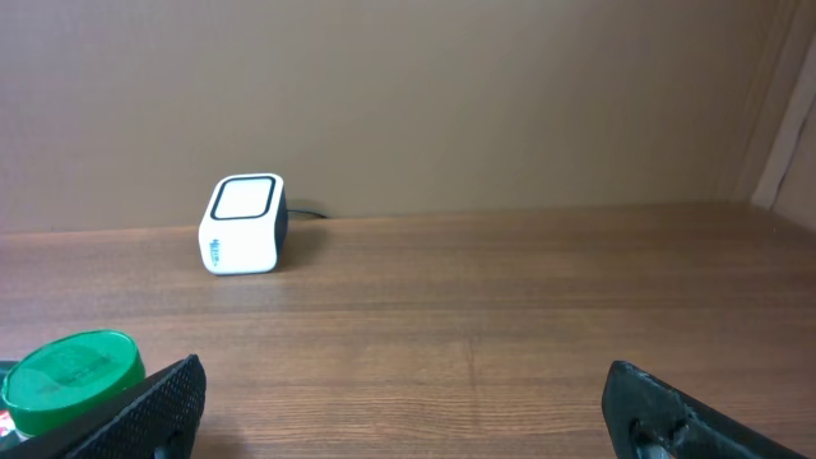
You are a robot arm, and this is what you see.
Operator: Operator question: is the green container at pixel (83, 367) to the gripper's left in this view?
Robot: Yes.
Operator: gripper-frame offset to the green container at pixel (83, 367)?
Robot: Left: 0.196 m, then down: 0.109 m, then forward: 0.118 m.
